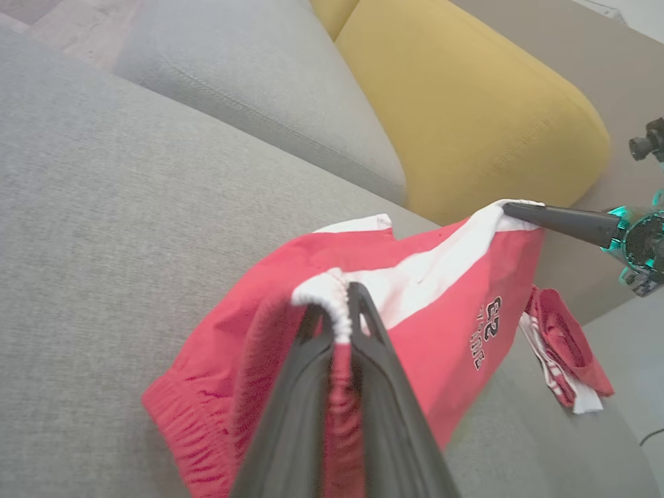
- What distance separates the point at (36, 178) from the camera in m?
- 0.194 m
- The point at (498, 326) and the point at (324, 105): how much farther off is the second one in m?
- 0.374 m
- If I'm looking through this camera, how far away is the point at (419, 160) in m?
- 0.814 m
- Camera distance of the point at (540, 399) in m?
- 0.368 m
